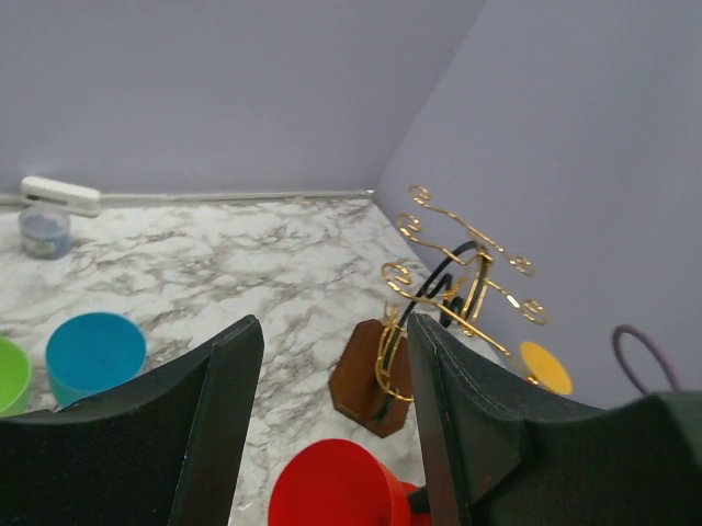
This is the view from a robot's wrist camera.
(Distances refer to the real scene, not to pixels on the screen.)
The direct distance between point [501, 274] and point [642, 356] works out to 0.299 meters.
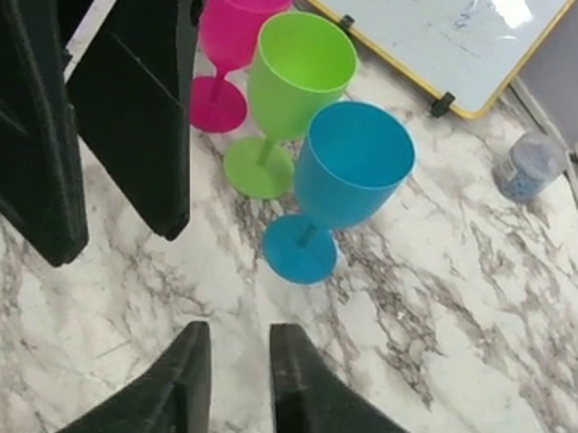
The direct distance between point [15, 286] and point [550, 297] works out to 0.526 meters.
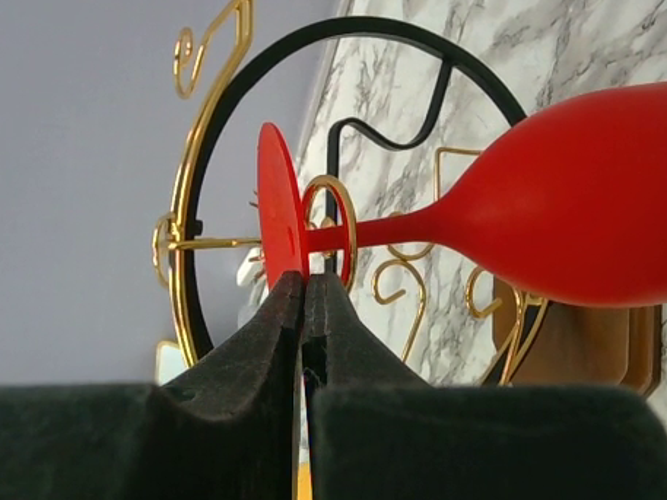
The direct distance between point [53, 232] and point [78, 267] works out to 0.073 meters.
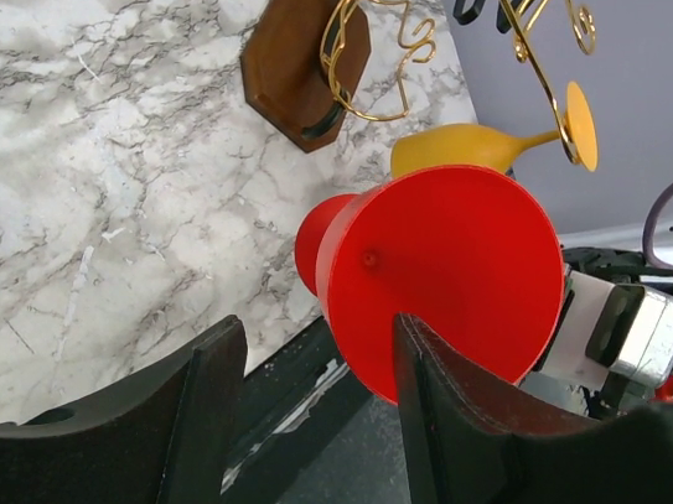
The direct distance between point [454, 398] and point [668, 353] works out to 0.189 meters.
